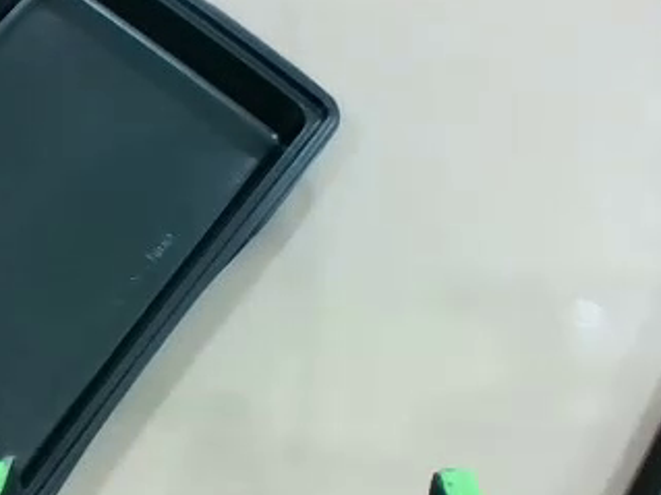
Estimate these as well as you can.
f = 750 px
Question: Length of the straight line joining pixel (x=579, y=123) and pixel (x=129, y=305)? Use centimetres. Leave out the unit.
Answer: 21.7

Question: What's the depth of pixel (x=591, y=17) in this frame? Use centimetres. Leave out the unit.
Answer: 34.8

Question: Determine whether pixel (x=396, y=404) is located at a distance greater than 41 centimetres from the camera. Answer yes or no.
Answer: No.

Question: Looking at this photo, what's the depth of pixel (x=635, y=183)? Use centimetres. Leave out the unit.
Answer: 33.5

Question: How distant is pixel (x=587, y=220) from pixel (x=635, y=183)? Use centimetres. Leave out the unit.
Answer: 3.8

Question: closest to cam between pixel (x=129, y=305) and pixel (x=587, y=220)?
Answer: pixel (x=129, y=305)

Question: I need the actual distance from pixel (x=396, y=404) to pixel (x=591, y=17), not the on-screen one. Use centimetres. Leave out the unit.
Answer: 21.6

